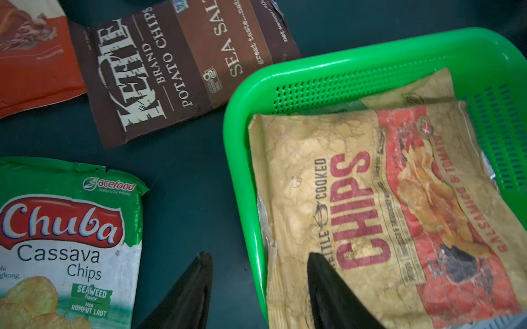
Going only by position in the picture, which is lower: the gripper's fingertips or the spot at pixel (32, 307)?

The spot at pixel (32, 307).

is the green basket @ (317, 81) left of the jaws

Nope.

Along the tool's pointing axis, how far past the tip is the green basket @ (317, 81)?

Approx. 163mm.

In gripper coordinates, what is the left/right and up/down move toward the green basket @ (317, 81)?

Right: 65mm; up: 68mm.

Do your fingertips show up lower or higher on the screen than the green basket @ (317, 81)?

Lower.

